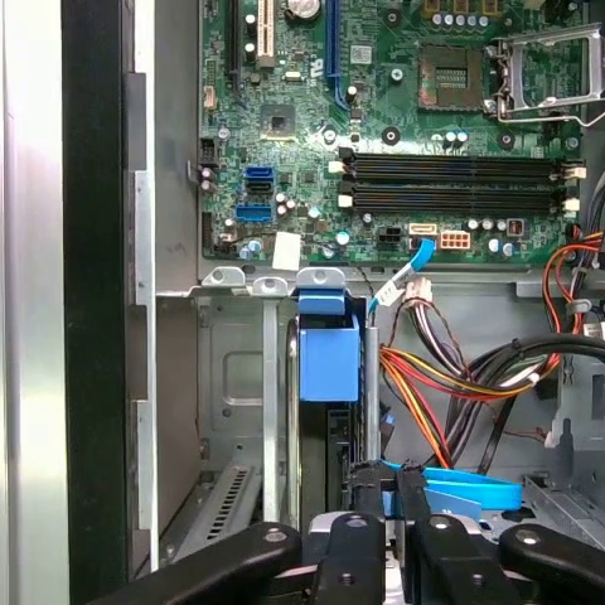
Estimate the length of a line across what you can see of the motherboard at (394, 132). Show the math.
True size ≈ 24.5 cm
Endpoints: (201, 131), (580, 133)
Size in the image = √((580 − 201)² + (133 − 131)²) = 379 px
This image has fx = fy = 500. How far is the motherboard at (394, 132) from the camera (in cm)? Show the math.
Distance = focal length × true size ÷ size in the image = 500 × 24.5 ÷ 379 = 32.3 cm
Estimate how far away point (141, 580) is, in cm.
9.2
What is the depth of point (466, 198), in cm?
31.7
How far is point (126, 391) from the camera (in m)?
0.162
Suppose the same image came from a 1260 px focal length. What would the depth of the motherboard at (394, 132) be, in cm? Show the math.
Distance = focal length × true size ÷ size in the image = 1260 × 24.5 ÷ 379 = 81.5 cm
